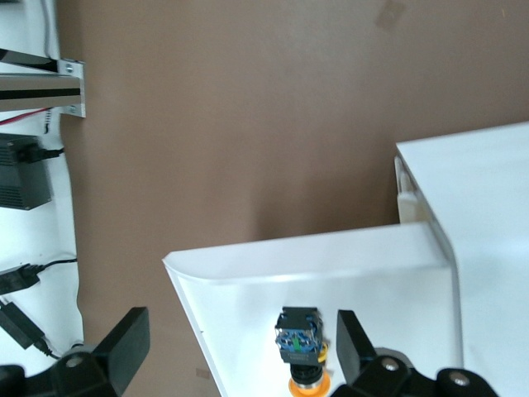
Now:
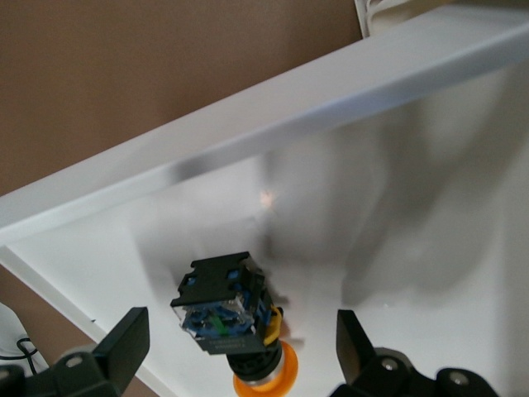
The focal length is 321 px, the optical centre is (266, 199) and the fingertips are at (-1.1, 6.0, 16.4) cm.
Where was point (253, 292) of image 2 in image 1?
[318, 330]
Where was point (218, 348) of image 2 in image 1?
[291, 358]
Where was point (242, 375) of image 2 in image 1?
[298, 379]
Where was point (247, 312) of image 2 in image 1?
[314, 339]
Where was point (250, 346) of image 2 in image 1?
[311, 360]
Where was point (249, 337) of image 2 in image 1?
[311, 354]
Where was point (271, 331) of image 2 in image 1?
[322, 355]
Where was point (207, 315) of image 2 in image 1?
[292, 337]
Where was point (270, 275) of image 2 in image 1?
[325, 324]
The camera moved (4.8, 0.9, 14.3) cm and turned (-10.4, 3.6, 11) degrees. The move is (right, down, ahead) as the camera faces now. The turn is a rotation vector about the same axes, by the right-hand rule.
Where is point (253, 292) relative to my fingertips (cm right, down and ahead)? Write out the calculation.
In image 1: (318, 330)
Lens distortion: small
Without the rotation = (318, 330) rotated by (10.4, -3.6, -11) degrees = (313, 256)
Shift in x = 313 − 253 = 60 px
Pixels from centre = 313 − 266 = 47 px
Depth = (focal length × move right − pixels from centre × move ahead) ÷ shift = (321 × 4.8 − 47 × 14.3) ÷ 60 = (1540.8 − 672.1) ÷ 60 = 868.7 ÷ 60 = 14.5 cm
Right of the camera = (x − centre x) × depth ÷ focal length = (253 − 266) × 14.5 ÷ 321 = -0.6 cm
Down from the camera = (y − centre y) × depth ÷ focal length = (292 − 199) × 14.5 ÷ 321 = 4.2 cm
From the fingertips = (right, down, depth) − fingertips = (-0.6, 4.2, 14.5) − (-1.1, 6.0, 16.4) = (0.5, -1.8, -1.9) cm
Would closing now pinch that exact spot? no
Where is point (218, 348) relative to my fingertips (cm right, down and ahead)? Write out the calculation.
In image 1: (291, 358)
Lens distortion: small
Without the rotation = (291, 358) rotated by (10.4, -3.6, -11) degrees = (292, 285)
Shift in x = 292 − 218 = 74 px
Pixels from centre = 292 − 266 = 26 px
Depth = (focal length × move right − pixels from centre × move ahead) ÷ shift = (321 × 4.8 − 26 × 14.3) ÷ 74 = (1540.8 − 371.8) ÷ 74 = 1169 ÷ 74 = 15.8 cm
Right of the camera = (x − centre x) × depth ÷ focal length = (218 − 266) × 15.8 ÷ 321 = -2.4 cm
Down from the camera = (y − centre y) × depth ÷ focal length = (348 − 199) × 15.8 ÷ 321 = 7.3 cm
From the fingertips = (right, down, depth) − fingertips = (-2.4, 7.3, 15.8) − (-1.1, 6.0, 16.4) = (-1.3, 1.3, -0.6) cm
Would closing now pinch that exact spot? maybe
